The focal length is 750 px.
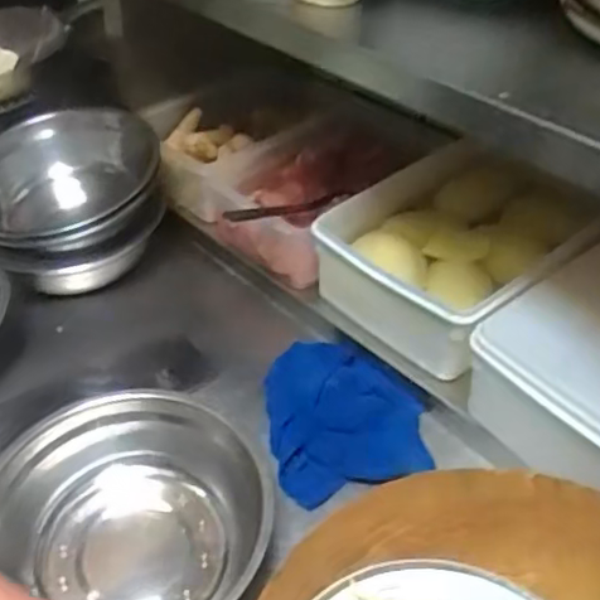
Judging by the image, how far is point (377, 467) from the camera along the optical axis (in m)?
0.67

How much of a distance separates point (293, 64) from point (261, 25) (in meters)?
0.33

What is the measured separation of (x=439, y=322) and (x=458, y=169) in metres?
0.24

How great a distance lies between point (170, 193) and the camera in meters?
0.90

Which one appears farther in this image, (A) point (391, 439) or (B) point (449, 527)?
(A) point (391, 439)

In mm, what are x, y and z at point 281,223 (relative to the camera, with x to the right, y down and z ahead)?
(-19, -80, 779)

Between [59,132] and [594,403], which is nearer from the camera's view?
[594,403]

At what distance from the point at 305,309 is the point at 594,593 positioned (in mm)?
414

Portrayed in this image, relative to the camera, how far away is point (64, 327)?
2.688 ft

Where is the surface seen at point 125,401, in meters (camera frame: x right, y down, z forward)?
(-0.155, 0.090, 0.659)

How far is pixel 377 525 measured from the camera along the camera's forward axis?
0.53m

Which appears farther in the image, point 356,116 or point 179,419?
point 356,116

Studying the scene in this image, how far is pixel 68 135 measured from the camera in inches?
35.44

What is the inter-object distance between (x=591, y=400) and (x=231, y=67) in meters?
0.65

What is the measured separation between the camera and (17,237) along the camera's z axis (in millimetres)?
773

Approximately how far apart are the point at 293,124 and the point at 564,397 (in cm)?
53.8

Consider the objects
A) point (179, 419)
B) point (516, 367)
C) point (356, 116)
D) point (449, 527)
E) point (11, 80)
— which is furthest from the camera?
point (356, 116)

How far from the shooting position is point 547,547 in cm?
51.9

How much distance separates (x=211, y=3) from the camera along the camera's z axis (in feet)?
2.28

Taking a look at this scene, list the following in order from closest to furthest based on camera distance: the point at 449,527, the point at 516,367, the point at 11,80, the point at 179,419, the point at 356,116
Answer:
the point at 449,527 → the point at 516,367 → the point at 179,419 → the point at 11,80 → the point at 356,116

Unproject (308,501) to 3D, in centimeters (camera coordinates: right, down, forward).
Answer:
(0.7, 17.6, 66.2)

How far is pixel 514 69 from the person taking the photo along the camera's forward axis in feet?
2.06

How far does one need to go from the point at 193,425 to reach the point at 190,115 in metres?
0.47
